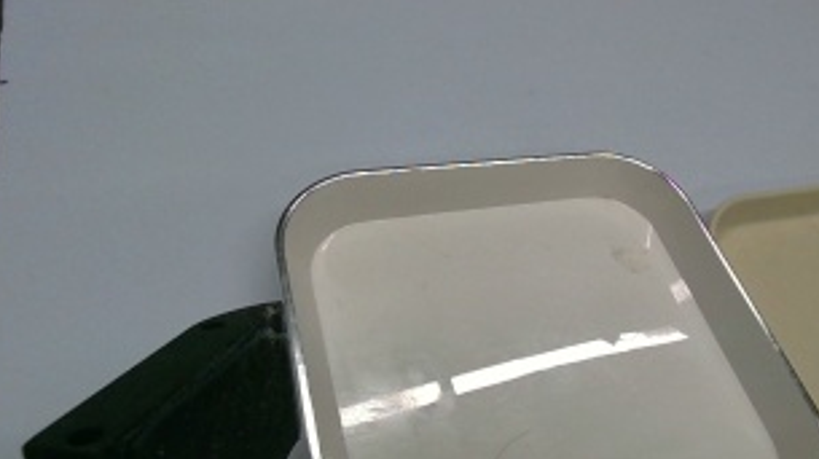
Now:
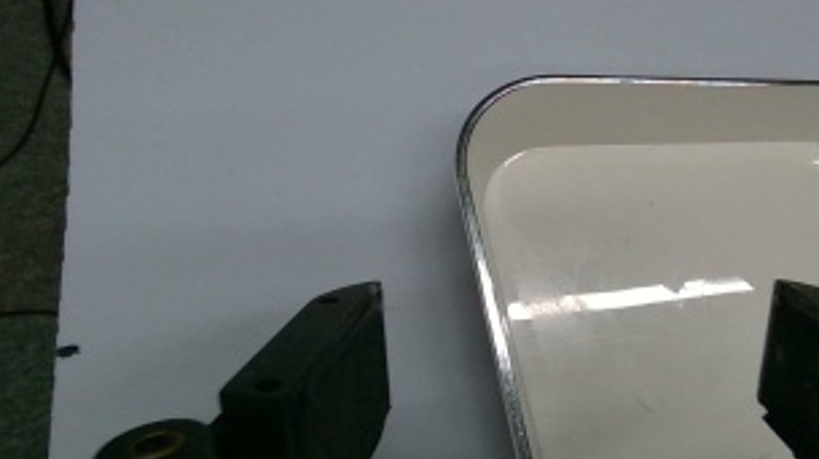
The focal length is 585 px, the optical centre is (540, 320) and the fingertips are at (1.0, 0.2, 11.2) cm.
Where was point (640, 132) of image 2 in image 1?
[437, 205]
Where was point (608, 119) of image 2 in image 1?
[406, 198]
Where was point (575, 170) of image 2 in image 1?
[385, 239]
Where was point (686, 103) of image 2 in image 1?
[465, 180]
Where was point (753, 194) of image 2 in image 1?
[533, 242]
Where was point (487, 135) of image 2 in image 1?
[301, 224]
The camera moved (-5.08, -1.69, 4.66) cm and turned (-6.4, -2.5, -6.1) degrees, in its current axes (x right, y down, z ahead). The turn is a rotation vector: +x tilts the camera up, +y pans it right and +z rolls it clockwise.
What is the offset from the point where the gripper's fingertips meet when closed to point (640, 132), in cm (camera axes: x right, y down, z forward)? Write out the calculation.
In image 1: (437, 205)
Lens distortion: small
With the camera's turn undone = (437, 205) rotated by (6.4, 2.5, 6.1) degrees = (477, 127)
Disparity in x = 477 − 640 = -163 px
Pixels from centre = 477 − 540 = -63 px
Depth = (focal length × move right − pixels from centre × move ahead) / disparity = (585 × (-5.08) − (-63) × 4.66) / (-163) = (-2971.8 − (-293.58)) / (-163) = -2678.22 / (-163) = 16.4 cm
Right of the camera = (x − centre x) × depth / focal length = (640 − 540) × 16.4 / 585 = 2.8 cm
Down from the camera = (y − centre y) × depth / focal length = (132 − 320) × 16.4 / 585 = -5.3 cm
From the fingertips = (right, down, depth) − fingertips = (2.8, -5.3, 16.4) − (1.0, 0.2, 11.2) = (1.8, -5.5, 5.2) cm
Would the fingertips close on that exact spot? no
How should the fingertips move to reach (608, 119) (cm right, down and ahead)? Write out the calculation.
In image 1: (406, 198)
Lens distortion: small
With the camera's turn undone = (406, 198) rotated by (6.4, 2.5, 6.1) degrees = (446, 117)
Disparity in x = 446 − 608 = -162 px
Pixels from centre = 446 − 540 = -94 px
Depth = (focal length × move right − pixels from centre × move ahead) / disparity = (585 × (-5.08) − (-94) × 4.66) / (-162) = (-2971.8 − (-438.04)) / (-162) = -2533.76 / (-162) = 15.6 cm
Right of the camera = (x − centre x) × depth / focal length = (608 − 540) × 15.6 / 585 = 1.8 cm
Down from the camera = (y − centre y) × depth / focal length = (119 − 320) × 15.6 / 585 = -5.4 cm
From the fingertips = (right, down, depth) − fingertips = (1.8, -5.4, 15.6) − (1.0, 0.2, 11.2) = (0.8, -5.6, 4.4) cm
Would the fingertips close on that exact spot? no
